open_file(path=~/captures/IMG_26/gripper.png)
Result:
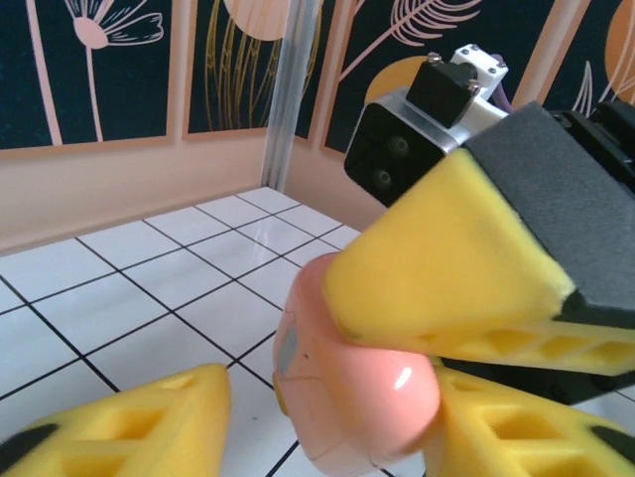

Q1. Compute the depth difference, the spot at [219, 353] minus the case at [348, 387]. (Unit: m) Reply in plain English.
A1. Relative to the camera, the spot at [219, 353] is deeper than the case at [348, 387] by 0.330m.

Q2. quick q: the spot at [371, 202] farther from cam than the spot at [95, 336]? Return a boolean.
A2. True

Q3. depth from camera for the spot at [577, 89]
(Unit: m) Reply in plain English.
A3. The image puts the spot at [577, 89] at a depth of 0.555m.

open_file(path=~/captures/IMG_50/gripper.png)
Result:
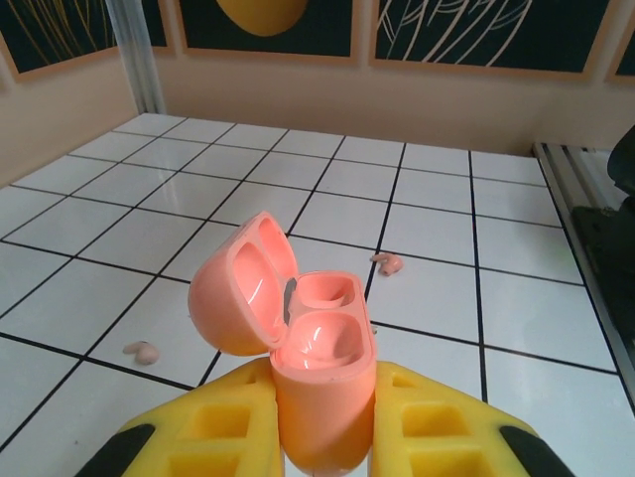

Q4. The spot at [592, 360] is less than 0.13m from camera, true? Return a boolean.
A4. False

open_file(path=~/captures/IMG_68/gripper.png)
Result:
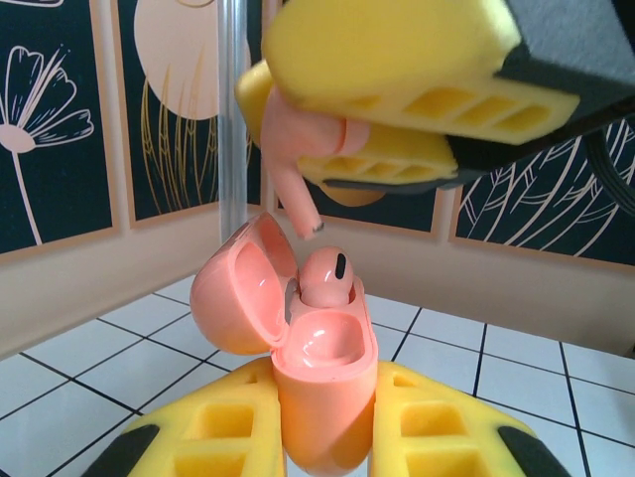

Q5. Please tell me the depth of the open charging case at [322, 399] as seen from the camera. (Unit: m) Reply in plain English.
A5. The camera's distance to the open charging case at [322, 399] comes out to 0.070m.

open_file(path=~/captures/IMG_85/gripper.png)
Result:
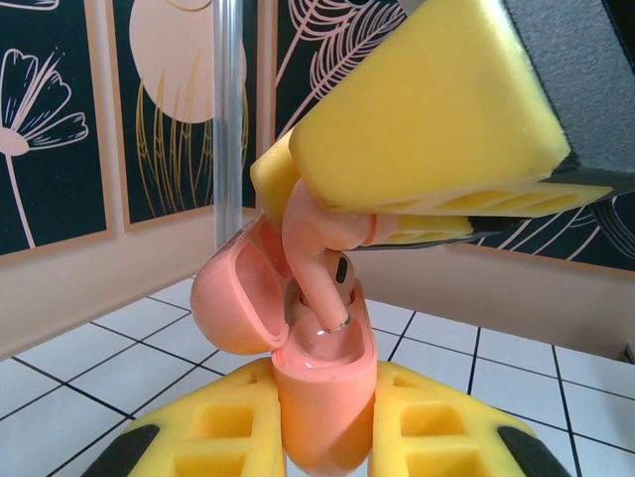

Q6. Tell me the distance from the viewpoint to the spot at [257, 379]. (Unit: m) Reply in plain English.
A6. From the viewpoint of this photo, the spot at [257, 379] is 0.078m away.

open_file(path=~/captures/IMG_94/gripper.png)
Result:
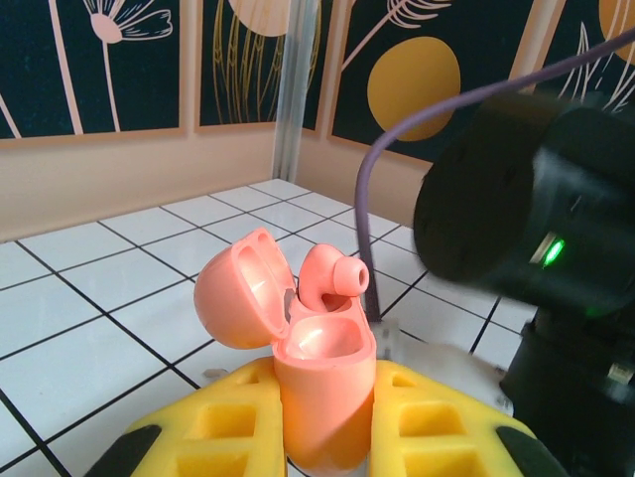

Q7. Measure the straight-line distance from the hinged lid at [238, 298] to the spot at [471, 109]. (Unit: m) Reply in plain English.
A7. In the real scene, the hinged lid at [238, 298] and the spot at [471, 109] are separated by 0.694m, point to point.

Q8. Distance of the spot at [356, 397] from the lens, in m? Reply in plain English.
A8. From the viewpoint of this photo, the spot at [356, 397] is 0.073m away.

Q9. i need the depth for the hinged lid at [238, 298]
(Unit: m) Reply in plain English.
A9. Along the camera's viewing axis, the hinged lid at [238, 298] is 0.072m out.

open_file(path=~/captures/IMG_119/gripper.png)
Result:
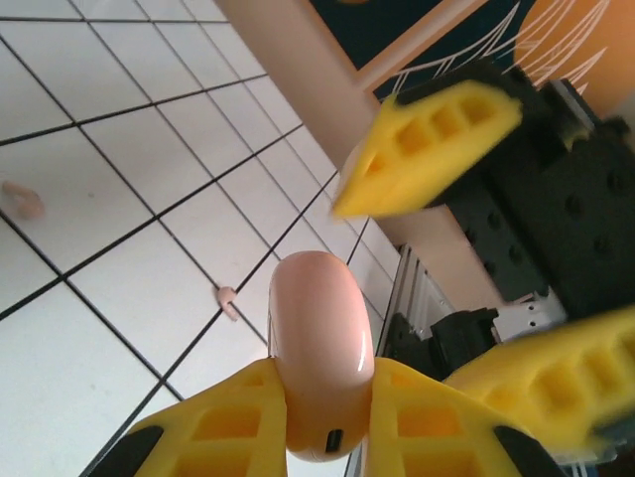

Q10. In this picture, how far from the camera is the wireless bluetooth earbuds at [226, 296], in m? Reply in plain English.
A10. In camera coordinates, the wireless bluetooth earbuds at [226, 296] have a depth of 0.356m.

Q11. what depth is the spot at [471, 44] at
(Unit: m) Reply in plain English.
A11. The camera's distance to the spot at [471, 44] comes out to 0.608m.

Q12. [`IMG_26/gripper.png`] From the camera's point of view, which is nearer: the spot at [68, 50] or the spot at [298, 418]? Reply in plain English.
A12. Between the spot at [68, 50] and the spot at [298, 418], the lens is nearest to the spot at [298, 418].

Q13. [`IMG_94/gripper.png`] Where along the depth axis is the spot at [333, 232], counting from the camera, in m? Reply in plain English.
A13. The spot at [333, 232] has a depth from the camera of 0.640m.

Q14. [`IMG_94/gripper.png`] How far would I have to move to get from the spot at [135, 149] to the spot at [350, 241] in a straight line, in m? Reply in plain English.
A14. The estimated distance from the spot at [350, 241] to the spot at [135, 149] is 0.366m.

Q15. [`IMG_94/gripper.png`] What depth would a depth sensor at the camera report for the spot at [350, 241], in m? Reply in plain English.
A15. The z-distance from the camera to the spot at [350, 241] is 0.621m.

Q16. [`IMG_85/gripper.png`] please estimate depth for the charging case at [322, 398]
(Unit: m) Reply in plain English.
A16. The range from the camera to the charging case at [322, 398] is 0.070m.

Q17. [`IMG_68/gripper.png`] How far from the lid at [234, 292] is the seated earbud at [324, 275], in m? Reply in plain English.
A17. Between the seated earbud at [324, 275] and the lid at [234, 292], the distance is 0.034m.

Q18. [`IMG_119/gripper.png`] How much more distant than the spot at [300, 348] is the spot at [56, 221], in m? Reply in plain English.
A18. The distance from the camera to the spot at [56, 221] exceeds that to the spot at [300, 348] by 0.202m.

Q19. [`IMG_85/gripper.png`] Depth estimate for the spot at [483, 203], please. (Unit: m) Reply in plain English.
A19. The camera's distance to the spot at [483, 203] comes out to 0.070m.

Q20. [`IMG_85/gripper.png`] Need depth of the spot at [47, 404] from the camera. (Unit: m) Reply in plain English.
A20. The spot at [47, 404] sits 0.393m from the camera.

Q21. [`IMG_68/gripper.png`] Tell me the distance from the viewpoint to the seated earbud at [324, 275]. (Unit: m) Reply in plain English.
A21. The camera is separated from the seated earbud at [324, 275] by 0.099m.

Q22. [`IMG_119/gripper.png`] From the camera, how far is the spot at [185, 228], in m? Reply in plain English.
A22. Seen from the camera, the spot at [185, 228] lies at a depth of 0.367m.

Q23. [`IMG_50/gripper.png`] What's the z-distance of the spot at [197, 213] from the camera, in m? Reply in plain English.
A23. Along the camera's viewing axis, the spot at [197, 213] is 0.469m out.

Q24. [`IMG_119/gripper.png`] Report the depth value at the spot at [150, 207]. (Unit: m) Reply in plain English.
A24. Seen from the camera, the spot at [150, 207] lies at a depth of 0.347m.

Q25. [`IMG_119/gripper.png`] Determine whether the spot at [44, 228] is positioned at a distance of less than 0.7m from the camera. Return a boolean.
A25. True

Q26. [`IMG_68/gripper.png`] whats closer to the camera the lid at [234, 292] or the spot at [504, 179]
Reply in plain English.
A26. Measured from the camera, the closer of the lid at [234, 292] and the spot at [504, 179] is the lid at [234, 292].

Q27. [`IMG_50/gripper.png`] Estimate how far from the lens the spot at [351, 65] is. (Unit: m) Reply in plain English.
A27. The spot at [351, 65] sits 0.658m from the camera.

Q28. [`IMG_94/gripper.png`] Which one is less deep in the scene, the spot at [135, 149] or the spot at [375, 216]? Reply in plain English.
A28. Between the spot at [135, 149] and the spot at [375, 216], the lens is nearest to the spot at [135, 149].

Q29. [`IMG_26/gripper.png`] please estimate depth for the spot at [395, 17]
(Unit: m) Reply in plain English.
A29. The spot at [395, 17] sits 0.664m from the camera.

